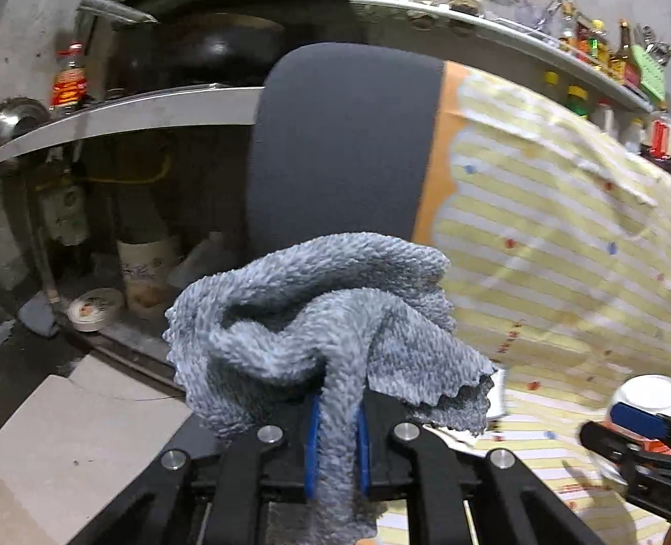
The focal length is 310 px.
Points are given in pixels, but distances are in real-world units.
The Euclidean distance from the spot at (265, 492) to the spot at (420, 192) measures 10.7 inches.
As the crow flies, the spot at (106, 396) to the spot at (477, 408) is 39.3 inches.
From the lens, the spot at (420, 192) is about 11.0 inches away.
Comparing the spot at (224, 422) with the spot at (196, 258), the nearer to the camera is the spot at (224, 422).
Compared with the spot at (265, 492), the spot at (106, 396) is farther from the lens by 25.1 inches.
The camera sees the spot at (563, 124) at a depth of 9.8 inches.
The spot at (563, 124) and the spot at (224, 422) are 15.8 inches apart.
